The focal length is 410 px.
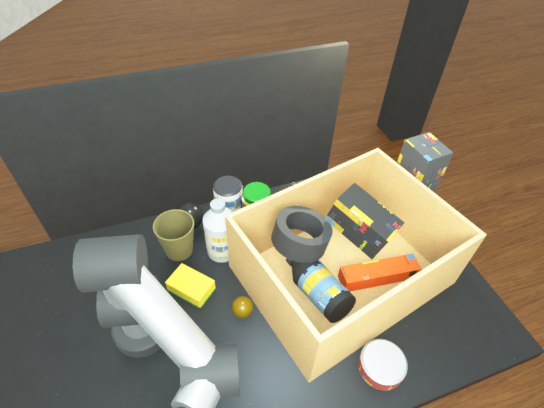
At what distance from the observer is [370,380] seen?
0.725m

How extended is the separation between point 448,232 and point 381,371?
316 mm

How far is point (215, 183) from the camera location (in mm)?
912

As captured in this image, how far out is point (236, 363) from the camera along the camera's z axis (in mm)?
631

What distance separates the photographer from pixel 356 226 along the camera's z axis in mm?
762

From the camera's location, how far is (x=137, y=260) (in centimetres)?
59.5

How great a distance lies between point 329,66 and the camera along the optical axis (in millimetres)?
1264

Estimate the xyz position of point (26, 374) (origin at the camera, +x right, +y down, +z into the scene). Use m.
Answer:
(-0.445, 0.309, 0.737)

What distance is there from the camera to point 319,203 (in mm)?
936

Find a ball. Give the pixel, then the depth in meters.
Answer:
(242, 307), 0.796 meters

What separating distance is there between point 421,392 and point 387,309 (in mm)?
170

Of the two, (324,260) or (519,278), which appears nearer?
(324,260)

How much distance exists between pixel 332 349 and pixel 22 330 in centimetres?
59.9

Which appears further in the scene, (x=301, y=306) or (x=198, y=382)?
(x=301, y=306)

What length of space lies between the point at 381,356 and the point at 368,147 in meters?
1.948

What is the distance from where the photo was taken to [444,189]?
230.2 centimetres

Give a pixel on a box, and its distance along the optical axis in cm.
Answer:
(378, 272), 85.9 cm

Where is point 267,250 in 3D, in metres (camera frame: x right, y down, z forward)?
(-0.010, 0.107, 0.936)

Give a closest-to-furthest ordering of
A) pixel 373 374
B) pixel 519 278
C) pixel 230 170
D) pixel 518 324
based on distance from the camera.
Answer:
pixel 373 374 < pixel 518 324 < pixel 230 170 < pixel 519 278

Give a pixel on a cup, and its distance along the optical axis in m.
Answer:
(173, 230), 0.927 m
